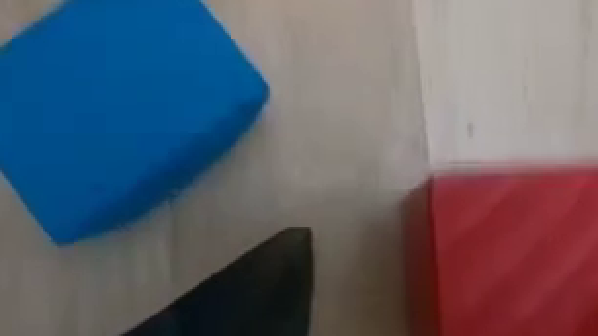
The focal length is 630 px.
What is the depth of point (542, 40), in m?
0.12
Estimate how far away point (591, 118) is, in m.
0.12
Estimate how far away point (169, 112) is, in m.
0.09
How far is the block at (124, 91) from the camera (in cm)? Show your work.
Real span ~ 3.6 cm
Edge pixels: (8, 177), (215, 24)
Span in the image = sqrt((215 - 8)**2 + (177 - 24)**2) = 257 px
Distance = focal length * real span / span in the image = 630 * 3.6 / 257 = 8.8 cm
